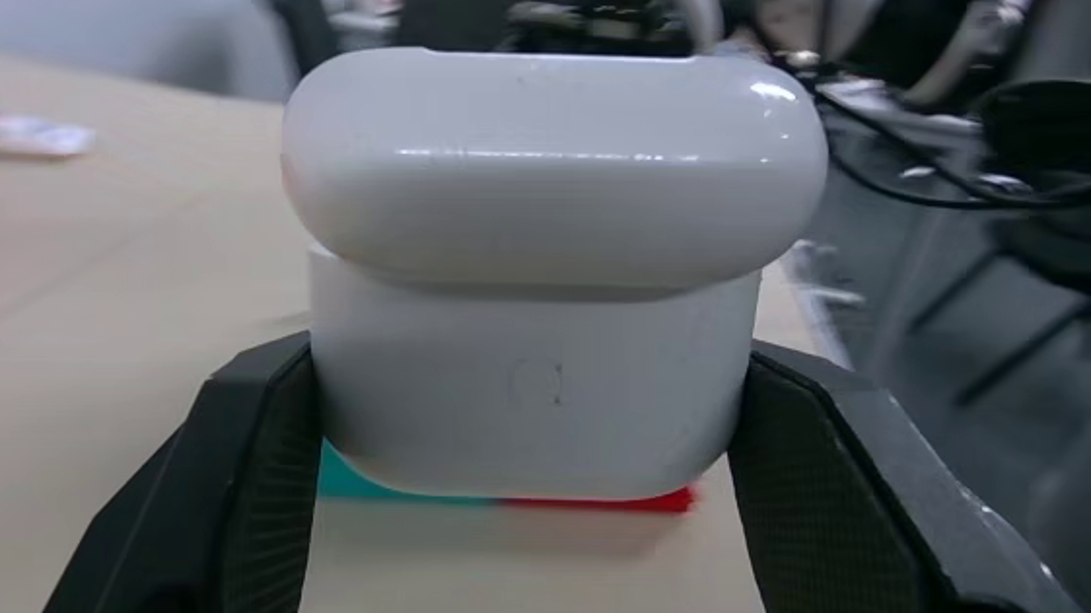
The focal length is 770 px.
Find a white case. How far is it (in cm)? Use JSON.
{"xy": [547, 292], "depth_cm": 8.1}
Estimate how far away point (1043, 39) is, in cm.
34.2
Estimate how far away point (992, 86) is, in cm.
35.7
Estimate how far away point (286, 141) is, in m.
0.079
